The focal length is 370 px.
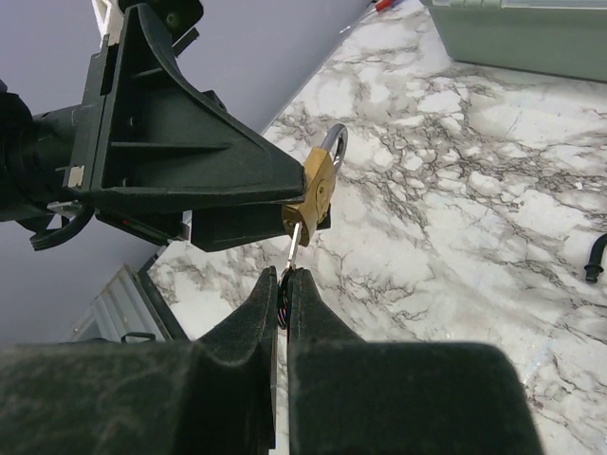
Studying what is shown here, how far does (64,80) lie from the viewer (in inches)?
19.48

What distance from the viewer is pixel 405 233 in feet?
1.36

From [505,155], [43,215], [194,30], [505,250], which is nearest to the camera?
[43,215]

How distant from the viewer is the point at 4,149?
189 millimetres

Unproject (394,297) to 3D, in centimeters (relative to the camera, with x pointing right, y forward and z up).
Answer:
(9.1, 38.7, -7.0)

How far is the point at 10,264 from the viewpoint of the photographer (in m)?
0.55

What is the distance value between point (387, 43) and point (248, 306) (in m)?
0.62

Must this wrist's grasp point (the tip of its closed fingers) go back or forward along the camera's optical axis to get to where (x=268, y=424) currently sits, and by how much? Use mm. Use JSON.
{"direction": "back", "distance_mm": 81}

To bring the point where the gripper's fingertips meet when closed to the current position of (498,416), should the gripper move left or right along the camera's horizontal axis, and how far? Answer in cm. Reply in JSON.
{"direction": "right", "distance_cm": 2.1}

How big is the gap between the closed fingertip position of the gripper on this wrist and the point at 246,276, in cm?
36.9

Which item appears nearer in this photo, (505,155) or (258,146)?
(258,146)

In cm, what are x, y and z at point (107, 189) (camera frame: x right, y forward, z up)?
(-7.7, 14.2, 1.6)

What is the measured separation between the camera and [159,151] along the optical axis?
0.505ft

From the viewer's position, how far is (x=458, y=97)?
473mm

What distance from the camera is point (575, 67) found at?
0.39 meters

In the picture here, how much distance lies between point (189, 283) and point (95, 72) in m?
0.42

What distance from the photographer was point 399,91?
1.748 feet

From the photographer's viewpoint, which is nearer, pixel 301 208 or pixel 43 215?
pixel 301 208

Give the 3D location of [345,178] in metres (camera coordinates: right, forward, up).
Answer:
(0.053, 0.503, 0.070)

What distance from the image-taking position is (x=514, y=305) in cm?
32.7

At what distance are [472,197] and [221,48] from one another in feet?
1.51

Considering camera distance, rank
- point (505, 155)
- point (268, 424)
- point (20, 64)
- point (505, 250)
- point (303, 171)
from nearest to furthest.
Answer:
point (268, 424)
point (303, 171)
point (505, 250)
point (505, 155)
point (20, 64)

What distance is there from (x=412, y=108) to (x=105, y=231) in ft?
1.71

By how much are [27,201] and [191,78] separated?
0.46 metres

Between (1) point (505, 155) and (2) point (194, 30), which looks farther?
(1) point (505, 155)

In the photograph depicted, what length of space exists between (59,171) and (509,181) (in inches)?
15.41

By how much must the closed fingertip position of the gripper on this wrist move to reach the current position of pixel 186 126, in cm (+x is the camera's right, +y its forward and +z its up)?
(-4.6, 1.1, 6.4)
